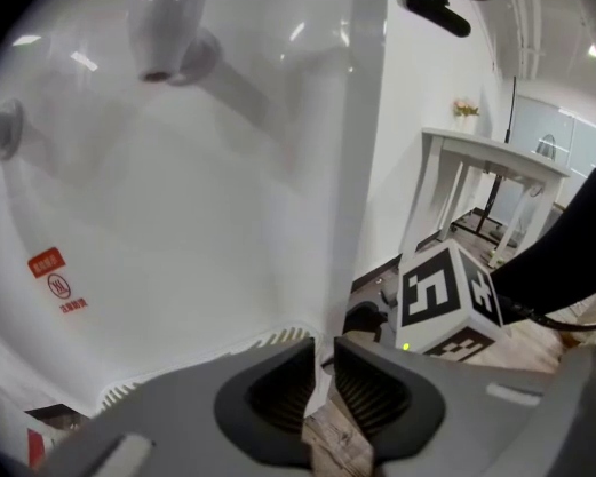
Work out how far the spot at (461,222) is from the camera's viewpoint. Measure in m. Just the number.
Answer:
1.496
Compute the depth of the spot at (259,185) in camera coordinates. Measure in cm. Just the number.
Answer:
9.2
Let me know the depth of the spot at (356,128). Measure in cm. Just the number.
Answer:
7.4
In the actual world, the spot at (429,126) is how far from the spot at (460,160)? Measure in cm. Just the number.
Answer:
68.0
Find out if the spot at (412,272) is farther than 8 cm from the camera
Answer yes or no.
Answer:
Yes
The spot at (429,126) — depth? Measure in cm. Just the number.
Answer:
56.8
